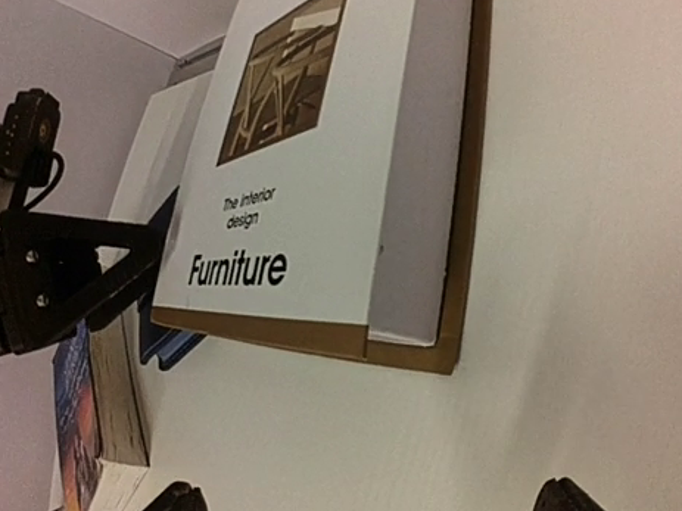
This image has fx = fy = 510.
The surface at x=550, y=114 lies at roughly 6.3in from the camera.
Straight-line distance, the white book at pixel x=313, y=136 to the surface at x=488, y=127: 2.5in.
Measured from the camera, the closer of the surface at x=660, y=167 and the white book at pixel x=313, y=136 is the surface at x=660, y=167.
Subtracting the depth of the surface at x=629, y=264 from that of the surface at x=488, y=127 gives 2.0in.
A string stretched from the surface at x=339, y=128 to the surface at x=137, y=389 would measure 10.8in.
For the surface at x=339, y=128 versus the surface at x=0, y=195, the deeper object is the surface at x=0, y=195.
The surface at x=137, y=389 lies at roughly 13.7in from the camera.
The direct distance between the surface at x=629, y=264 and the surface at x=550, y=114 works out to 2.4in.
